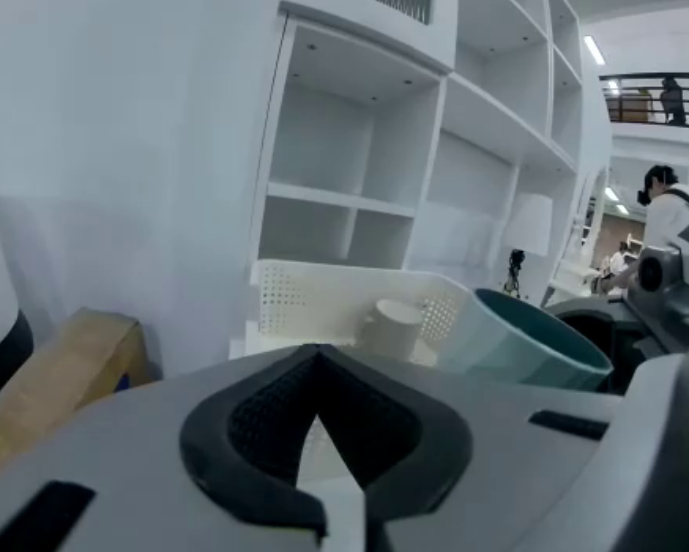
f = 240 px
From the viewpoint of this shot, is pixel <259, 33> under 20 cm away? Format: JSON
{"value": false}

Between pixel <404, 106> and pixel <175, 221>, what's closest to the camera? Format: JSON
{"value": "pixel <404, 106>"}

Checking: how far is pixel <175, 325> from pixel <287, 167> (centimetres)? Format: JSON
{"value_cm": 53.0}

